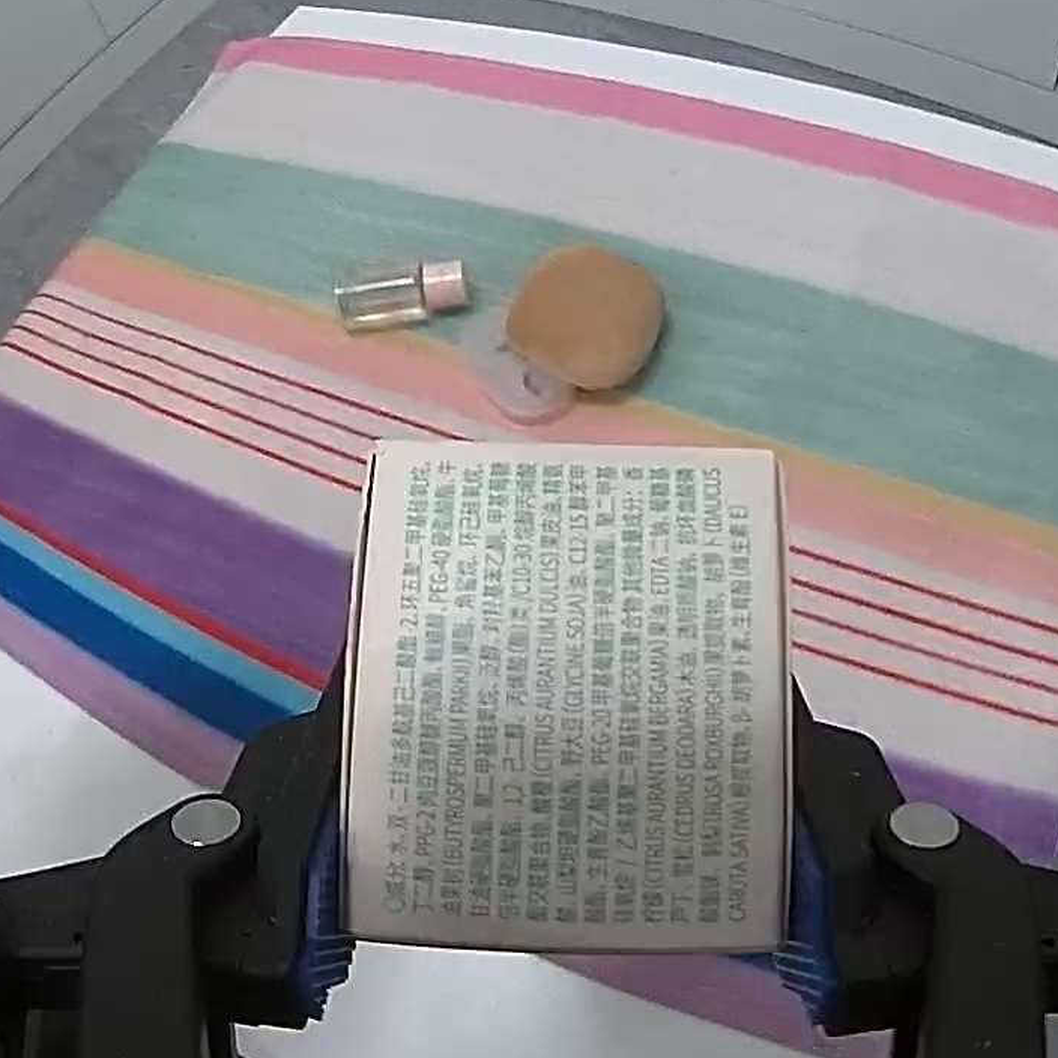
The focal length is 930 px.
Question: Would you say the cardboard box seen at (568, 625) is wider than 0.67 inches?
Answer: Yes.

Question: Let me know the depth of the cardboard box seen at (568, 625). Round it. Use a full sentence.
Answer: Looking through the camera, the cardboard box seen at (568, 625) is about 3 inches away.

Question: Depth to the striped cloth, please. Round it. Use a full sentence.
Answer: Measured from the camera, the striped cloth is 15 inches away.

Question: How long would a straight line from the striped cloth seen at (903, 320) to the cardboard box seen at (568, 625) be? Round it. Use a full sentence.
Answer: The direct distance between the striped cloth seen at (903, 320) and the cardboard box seen at (568, 625) works out to 14 inches.

